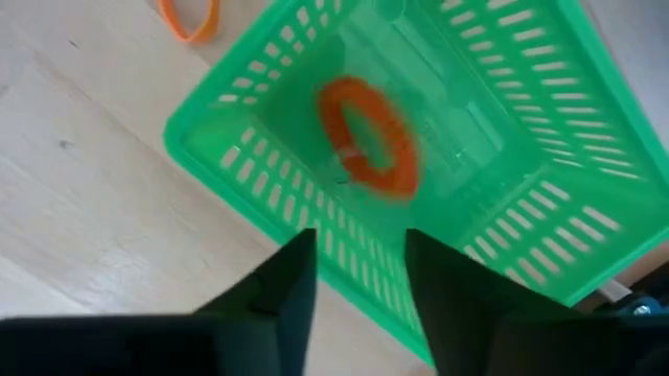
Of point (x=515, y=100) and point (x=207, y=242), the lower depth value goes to point (x=515, y=100).
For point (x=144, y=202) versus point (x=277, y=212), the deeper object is point (x=144, y=202).
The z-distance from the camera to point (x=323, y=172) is 6.4 in.
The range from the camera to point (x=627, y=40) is 6.1 in.
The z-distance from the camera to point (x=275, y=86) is 5.6 in.
